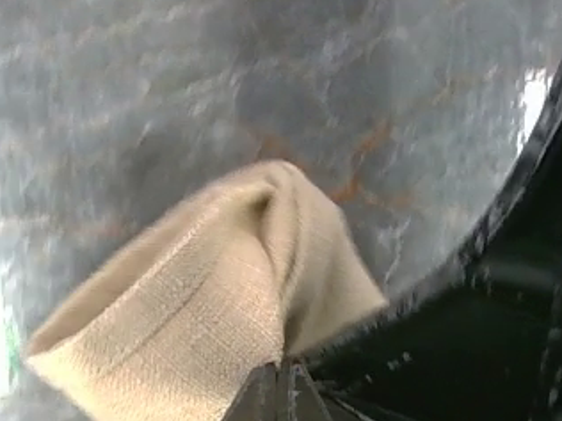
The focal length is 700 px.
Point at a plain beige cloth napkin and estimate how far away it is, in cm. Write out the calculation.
Position in the image: (249, 274)
Endpoints: (78, 406), (339, 211)
Size in pixels = √((339 − 78)² + (406 − 211)²) = 326 px
Physical size ≈ 7.9 cm
Depth = focal length × physical size ÷ size in pixels = 700 × 7.9 ÷ 326 = 17.0 cm
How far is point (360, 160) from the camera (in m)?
0.194
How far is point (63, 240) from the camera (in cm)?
18.0
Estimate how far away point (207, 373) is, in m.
0.163
